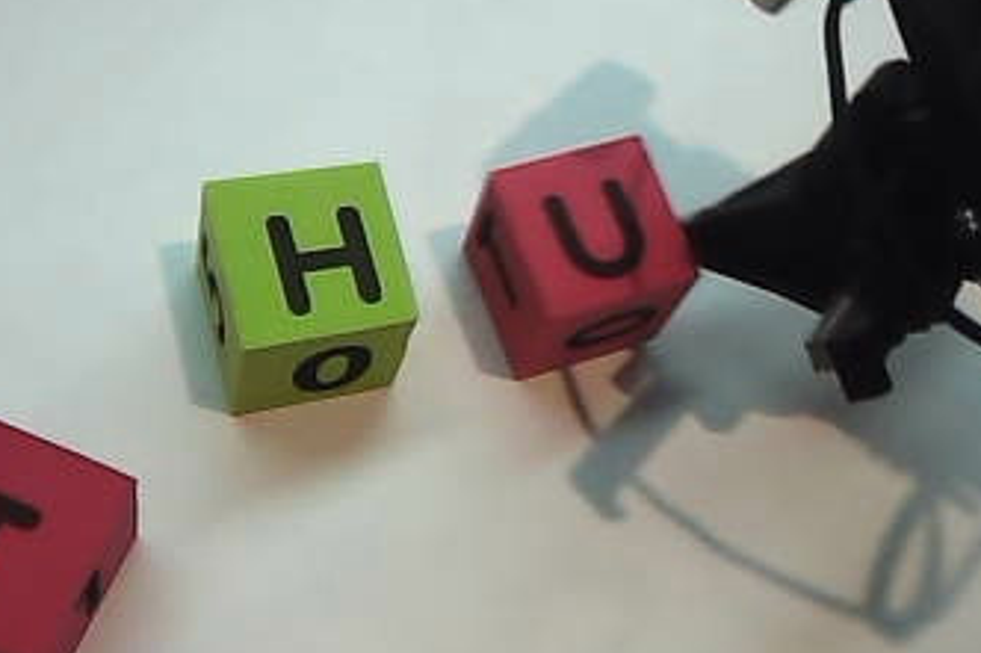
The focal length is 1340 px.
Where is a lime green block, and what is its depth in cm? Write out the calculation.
Position in the image: (302, 258)
Opposite edges: (288, 173), (327, 397)
Apparent size = √((327 - 288)² + (397 - 173)²) = 227 px
True size ≈ 6.7 cm
Distance = focal length · true size / apparent size = 1340 · 6.7 / 227 = 39.6 cm
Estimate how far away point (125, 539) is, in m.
0.352
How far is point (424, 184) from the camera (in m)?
0.447
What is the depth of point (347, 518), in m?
0.393
